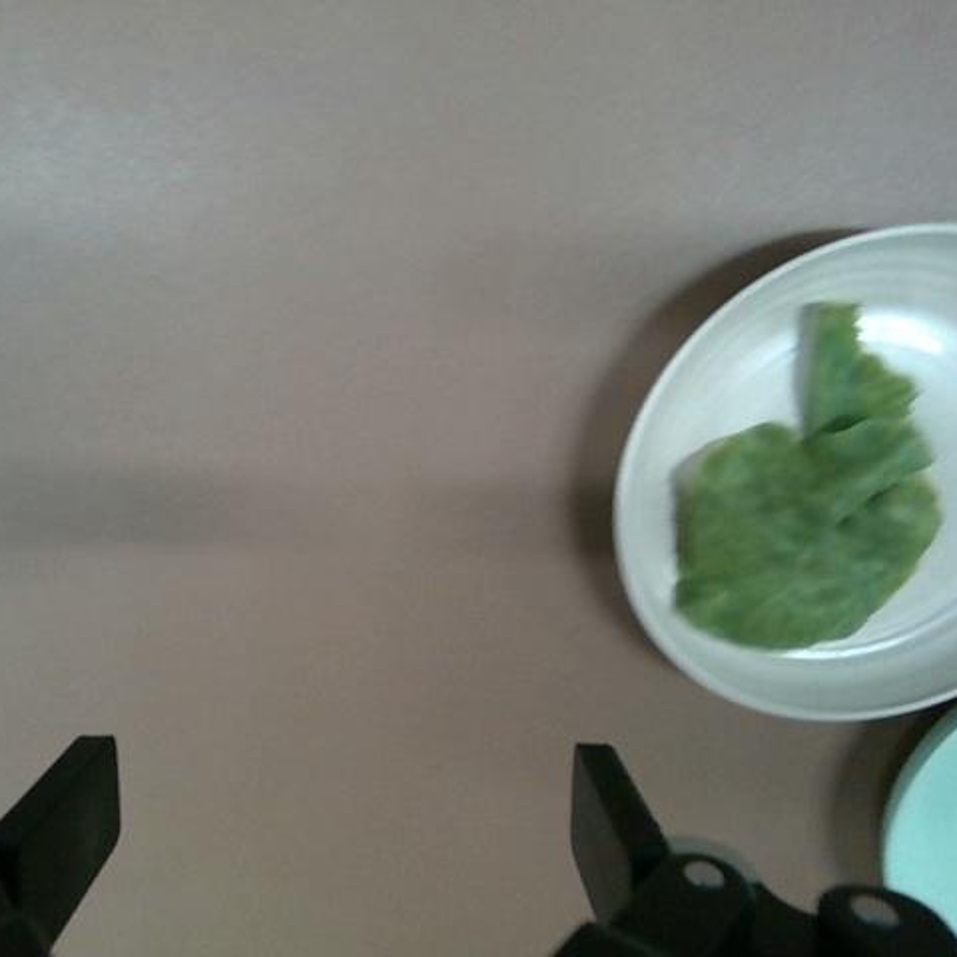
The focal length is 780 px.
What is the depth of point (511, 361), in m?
0.304
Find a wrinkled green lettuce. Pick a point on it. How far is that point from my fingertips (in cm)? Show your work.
Where the fingertips would meet: pixel (346, 779), depth ≈ 16.4 cm
Wrinkled green lettuce: pixel (802, 527), depth ≈ 30.1 cm
Forward = object depth − fingertip depth = 30.1 − 16.4 = 13.7 cm
Right of the fingertips ≈ 17.0 cm
Down from the fingertips ≈ -4.6 cm
Distance = √(forward² + right² + down²) = √(13.7² + 17.0² + (-4.6)²) = 22.3 cm
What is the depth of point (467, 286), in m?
0.295
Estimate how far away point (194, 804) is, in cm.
37.8
